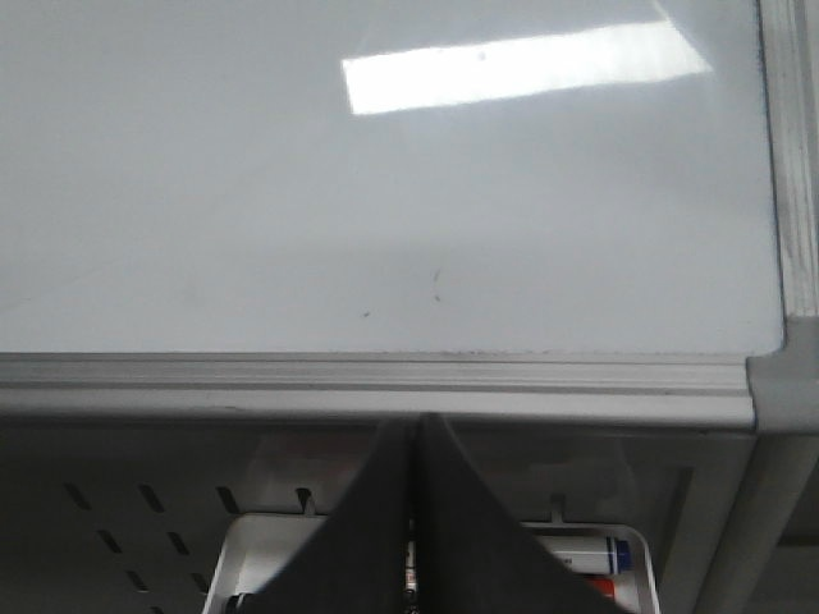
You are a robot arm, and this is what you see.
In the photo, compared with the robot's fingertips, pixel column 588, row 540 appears lower.
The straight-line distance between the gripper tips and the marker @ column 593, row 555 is 216 millimetres.
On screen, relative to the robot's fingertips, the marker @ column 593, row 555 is lower.
